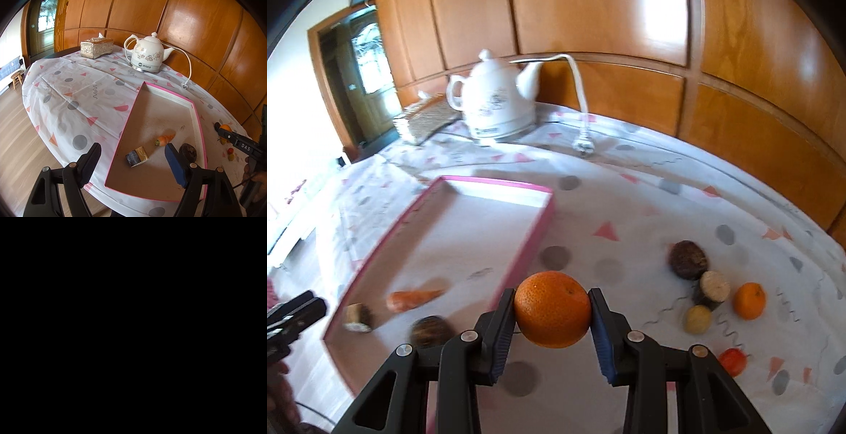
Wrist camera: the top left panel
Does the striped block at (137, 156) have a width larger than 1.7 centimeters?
yes
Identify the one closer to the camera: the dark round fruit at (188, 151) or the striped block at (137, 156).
The striped block is nearer.
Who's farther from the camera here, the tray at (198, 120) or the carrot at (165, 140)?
The tray is farther.
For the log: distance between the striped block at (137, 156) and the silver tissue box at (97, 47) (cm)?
Roughly 52.2 centimeters.
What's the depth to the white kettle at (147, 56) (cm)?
37.6 centimeters from the camera.
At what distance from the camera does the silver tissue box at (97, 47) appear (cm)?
The camera is 41.4 centimeters from the silver tissue box at (97, 47).
